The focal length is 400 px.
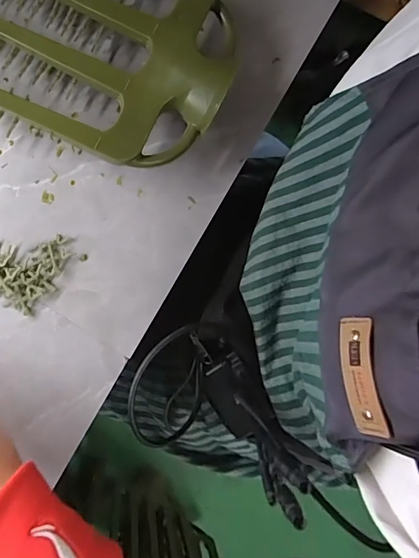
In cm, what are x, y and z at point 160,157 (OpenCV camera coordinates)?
(-4.7, -11.6, 35.6)

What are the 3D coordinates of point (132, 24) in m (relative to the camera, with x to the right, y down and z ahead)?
(-0.072, -0.245, 0.336)

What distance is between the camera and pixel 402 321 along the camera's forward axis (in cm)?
23.9

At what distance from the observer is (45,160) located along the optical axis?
38.3 cm

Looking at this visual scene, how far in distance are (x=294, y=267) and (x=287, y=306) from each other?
1.55 inches

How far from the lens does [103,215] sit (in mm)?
394

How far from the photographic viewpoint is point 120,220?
15.62 inches

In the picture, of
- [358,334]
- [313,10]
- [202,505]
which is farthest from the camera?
[202,505]

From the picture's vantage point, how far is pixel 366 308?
258 millimetres

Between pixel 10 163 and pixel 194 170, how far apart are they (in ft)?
0.639

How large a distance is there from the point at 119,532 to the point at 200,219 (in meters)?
0.925

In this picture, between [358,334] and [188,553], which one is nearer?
[358,334]

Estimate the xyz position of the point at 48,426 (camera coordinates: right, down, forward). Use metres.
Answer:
(-0.156, 0.131, 0.393)

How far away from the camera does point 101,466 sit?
115.3cm

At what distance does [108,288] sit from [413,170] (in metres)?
0.273

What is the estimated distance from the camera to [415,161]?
259 millimetres

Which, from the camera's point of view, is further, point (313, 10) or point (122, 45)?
point (313, 10)

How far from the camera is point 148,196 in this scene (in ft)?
1.325

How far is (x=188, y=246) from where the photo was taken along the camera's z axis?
1.341 ft

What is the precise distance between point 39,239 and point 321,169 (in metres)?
0.272

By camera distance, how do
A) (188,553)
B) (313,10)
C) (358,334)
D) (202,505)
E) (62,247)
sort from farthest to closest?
(202,505), (188,553), (313,10), (62,247), (358,334)

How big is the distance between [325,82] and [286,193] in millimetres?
653

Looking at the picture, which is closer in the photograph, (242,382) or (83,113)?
(83,113)
